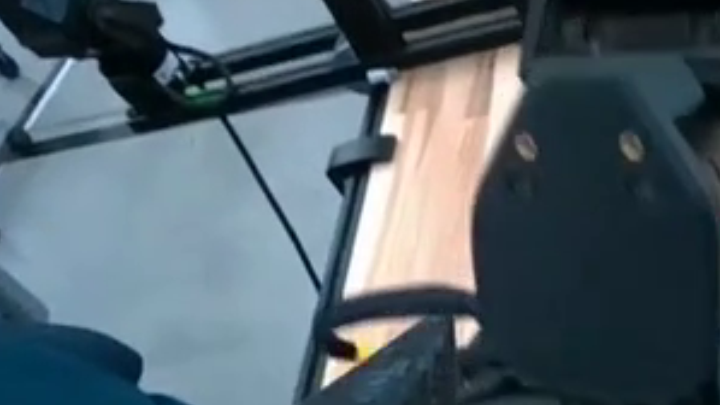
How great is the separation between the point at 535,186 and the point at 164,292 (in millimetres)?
1817

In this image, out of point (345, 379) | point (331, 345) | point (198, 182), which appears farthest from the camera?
point (198, 182)

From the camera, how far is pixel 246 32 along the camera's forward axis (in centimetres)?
242.6

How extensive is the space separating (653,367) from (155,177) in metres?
2.183

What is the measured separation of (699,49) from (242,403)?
58.55 inches

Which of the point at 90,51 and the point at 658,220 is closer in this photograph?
the point at 658,220

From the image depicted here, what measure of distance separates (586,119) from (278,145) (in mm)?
1751

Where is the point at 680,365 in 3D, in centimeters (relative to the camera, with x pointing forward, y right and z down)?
(15.1, 6.6, 3.4)

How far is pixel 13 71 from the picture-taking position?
112.60 inches

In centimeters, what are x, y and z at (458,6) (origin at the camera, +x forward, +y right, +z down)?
(69.2, 8.9, -17.4)

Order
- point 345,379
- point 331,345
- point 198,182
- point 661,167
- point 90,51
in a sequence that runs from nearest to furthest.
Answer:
point 345,379, point 661,167, point 331,345, point 90,51, point 198,182

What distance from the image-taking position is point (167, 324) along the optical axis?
1.830m

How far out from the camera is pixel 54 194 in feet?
8.012

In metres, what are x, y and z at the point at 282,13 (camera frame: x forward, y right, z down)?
(2.408, -0.212, -0.556)

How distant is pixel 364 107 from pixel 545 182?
539mm

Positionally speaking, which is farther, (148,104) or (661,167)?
(148,104)

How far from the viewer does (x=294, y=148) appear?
1.852 metres

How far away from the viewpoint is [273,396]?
5.083 feet

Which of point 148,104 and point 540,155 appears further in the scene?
point 148,104

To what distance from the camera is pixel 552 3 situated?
212mm

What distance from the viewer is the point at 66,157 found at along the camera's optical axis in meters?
2.547

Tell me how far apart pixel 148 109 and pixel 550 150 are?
69.2 cm

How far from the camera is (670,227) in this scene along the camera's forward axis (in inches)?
5.77
